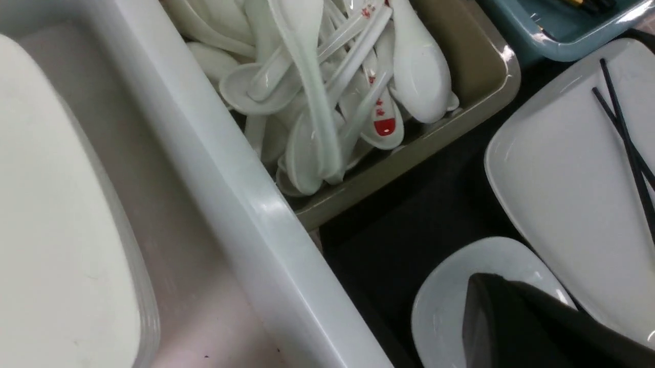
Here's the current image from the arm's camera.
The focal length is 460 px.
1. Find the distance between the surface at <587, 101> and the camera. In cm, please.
~44 cm
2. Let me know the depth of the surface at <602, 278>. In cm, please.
~39 cm
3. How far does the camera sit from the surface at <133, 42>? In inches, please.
~9 in
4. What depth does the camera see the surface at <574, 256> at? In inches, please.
~15 in
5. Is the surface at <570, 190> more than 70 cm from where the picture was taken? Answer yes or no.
No
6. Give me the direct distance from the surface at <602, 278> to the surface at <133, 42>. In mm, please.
~393 mm
